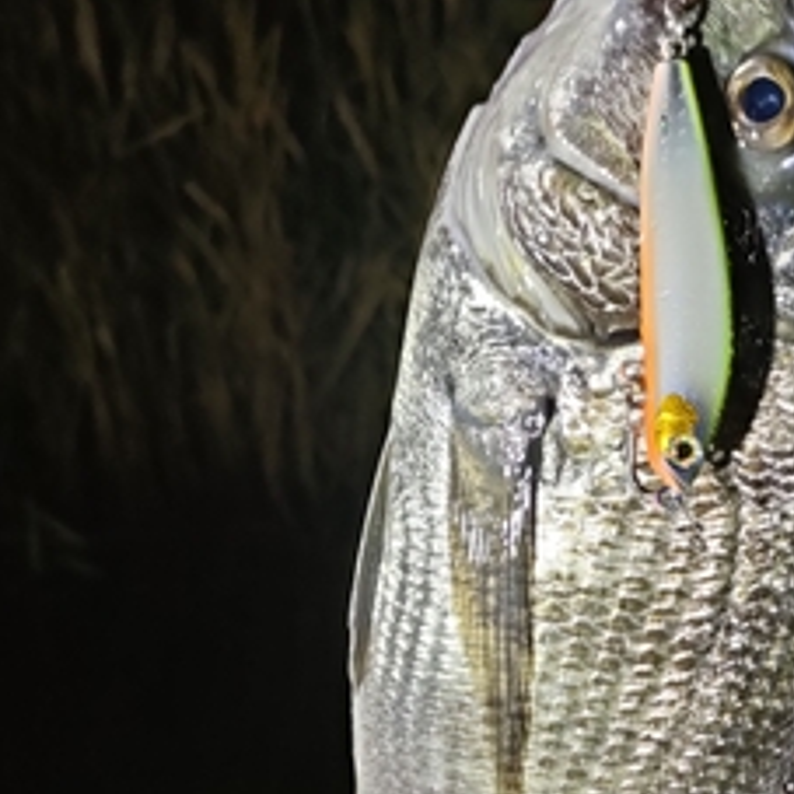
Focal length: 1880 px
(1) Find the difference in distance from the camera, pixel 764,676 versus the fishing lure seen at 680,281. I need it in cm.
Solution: 8.0 centimetres
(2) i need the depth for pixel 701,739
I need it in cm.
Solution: 47.3 centimetres
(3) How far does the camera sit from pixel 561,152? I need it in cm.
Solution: 43.2 centimetres
